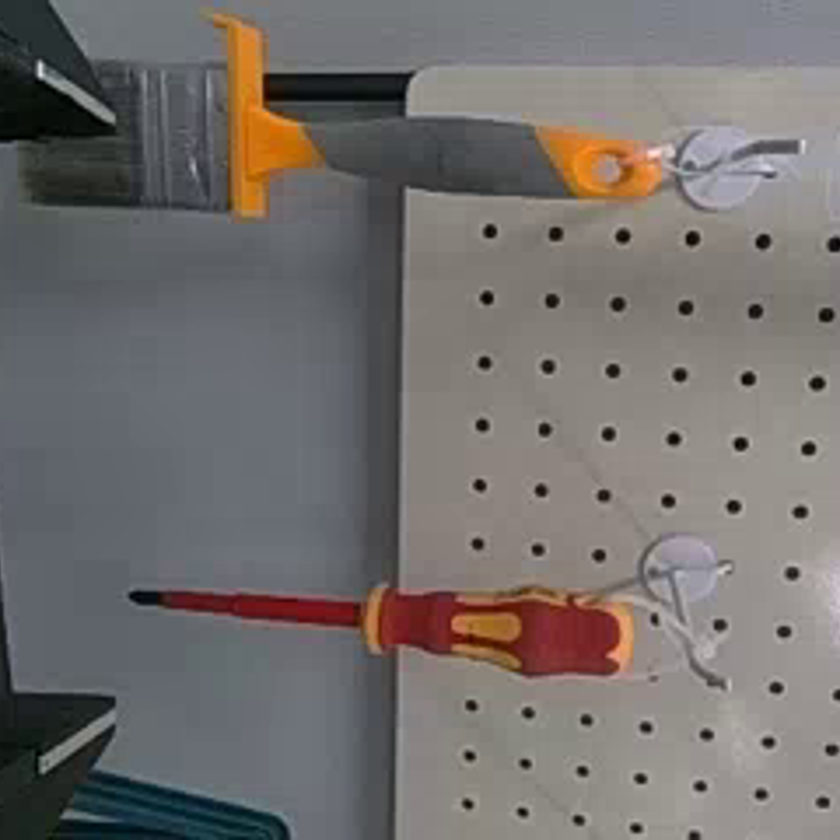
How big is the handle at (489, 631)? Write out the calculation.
Actual span ~ 9.6 cm
Endpoints: (365, 631), (631, 631)
Apparent span = 631 - 365 = 266 px
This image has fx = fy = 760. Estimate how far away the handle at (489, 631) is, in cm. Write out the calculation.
Distance from the camera = focal length * actual span / apparent span = 760 * 9.6 / 266 = 27.4 cm
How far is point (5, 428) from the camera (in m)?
0.429
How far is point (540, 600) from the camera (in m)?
0.273
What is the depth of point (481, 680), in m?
0.378
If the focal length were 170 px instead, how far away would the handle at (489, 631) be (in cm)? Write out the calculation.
Distance from the camera = focal length * actual span / apparent span = 170 * 9.6 / 266 = 6.1 cm
